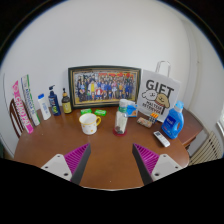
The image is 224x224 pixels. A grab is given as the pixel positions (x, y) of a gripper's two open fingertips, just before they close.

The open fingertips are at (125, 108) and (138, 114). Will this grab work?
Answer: No

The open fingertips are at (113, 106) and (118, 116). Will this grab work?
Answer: No

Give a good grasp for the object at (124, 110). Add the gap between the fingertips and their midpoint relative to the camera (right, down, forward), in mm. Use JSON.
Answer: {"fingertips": [[116, 106], [128, 108]], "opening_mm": 58, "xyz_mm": [49, -18, 412]}

